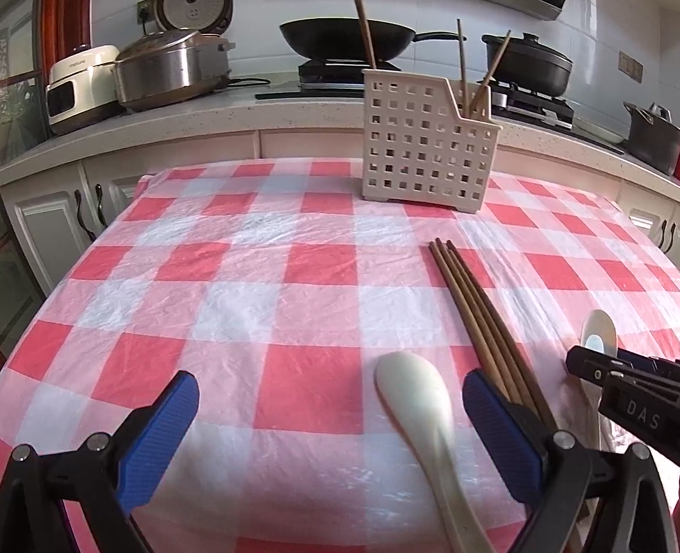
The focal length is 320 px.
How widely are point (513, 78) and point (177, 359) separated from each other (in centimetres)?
83.6

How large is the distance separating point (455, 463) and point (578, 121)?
3.487 ft

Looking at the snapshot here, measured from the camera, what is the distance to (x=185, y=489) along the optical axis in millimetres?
116

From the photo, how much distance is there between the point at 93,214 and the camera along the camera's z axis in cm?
52.6

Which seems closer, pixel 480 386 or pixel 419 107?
pixel 480 386

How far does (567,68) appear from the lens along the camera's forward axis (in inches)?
19.85

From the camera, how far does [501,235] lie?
12.31 inches

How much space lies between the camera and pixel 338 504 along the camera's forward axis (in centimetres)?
11.8

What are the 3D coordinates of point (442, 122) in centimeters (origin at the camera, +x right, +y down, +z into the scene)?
(10.5, -15.7, 29.1)

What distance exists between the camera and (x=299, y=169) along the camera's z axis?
0.441m

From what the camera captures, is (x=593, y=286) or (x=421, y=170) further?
(x=421, y=170)

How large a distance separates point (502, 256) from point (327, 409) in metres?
0.217

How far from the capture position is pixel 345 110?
1.383 feet

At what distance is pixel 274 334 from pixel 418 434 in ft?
0.351

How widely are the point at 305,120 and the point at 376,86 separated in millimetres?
176

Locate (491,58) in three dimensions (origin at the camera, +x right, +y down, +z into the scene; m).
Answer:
(0.383, -0.545, 0.605)

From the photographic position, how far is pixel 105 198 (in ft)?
1.678

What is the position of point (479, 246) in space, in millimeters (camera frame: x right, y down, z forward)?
(135, -29, 291)

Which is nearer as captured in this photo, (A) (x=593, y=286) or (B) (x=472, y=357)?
(B) (x=472, y=357)

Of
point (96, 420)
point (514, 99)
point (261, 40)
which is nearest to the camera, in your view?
point (96, 420)

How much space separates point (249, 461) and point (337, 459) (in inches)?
1.68

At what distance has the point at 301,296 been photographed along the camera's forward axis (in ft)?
0.750

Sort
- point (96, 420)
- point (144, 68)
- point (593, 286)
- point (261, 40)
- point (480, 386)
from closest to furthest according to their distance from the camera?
point (480, 386), point (96, 420), point (593, 286), point (144, 68), point (261, 40)
